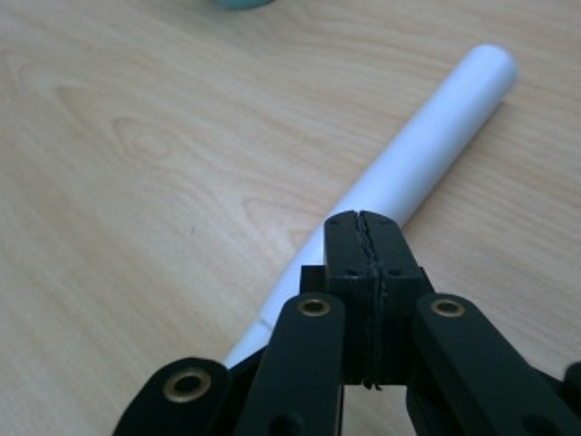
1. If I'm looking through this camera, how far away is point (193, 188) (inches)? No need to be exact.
I'd say 7 inches.
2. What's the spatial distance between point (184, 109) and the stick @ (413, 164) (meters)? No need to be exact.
approx 0.13 meters
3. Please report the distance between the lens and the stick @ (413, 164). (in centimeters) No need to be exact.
I'd estimate 15 centimeters.
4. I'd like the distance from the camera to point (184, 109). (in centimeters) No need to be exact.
22 centimeters from the camera.
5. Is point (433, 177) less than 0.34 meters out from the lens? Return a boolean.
True
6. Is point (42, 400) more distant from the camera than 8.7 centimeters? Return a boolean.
True
